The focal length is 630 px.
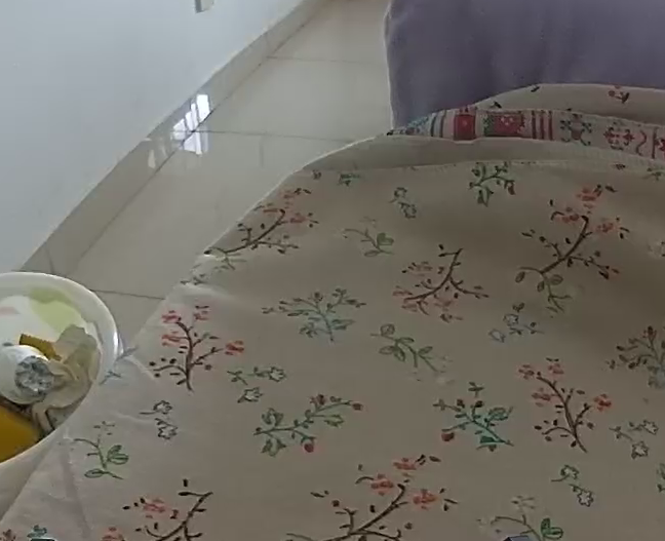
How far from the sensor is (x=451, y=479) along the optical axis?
27.3 centimetres

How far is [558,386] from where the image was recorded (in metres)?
0.322

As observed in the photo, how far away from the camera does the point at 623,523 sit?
0.253m

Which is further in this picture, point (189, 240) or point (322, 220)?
point (189, 240)

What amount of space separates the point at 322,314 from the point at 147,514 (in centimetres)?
15.5

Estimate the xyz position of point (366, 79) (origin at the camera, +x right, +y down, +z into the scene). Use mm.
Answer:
(100, -535, 1714)

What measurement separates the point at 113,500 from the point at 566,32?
35.3 cm

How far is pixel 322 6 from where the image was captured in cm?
249.1

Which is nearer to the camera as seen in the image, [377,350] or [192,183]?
[377,350]

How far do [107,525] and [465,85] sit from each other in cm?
32.1

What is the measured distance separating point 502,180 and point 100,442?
10.43 inches

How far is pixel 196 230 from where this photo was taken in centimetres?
104.5

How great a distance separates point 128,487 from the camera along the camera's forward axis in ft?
0.856

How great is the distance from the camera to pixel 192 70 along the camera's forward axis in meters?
1.360

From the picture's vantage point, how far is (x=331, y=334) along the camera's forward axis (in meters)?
0.348

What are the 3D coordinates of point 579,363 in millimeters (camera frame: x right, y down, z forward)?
(140, 49, 336)

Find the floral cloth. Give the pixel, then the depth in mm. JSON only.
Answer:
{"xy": [483, 428], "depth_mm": 297}

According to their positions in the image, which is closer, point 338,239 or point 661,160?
point 661,160
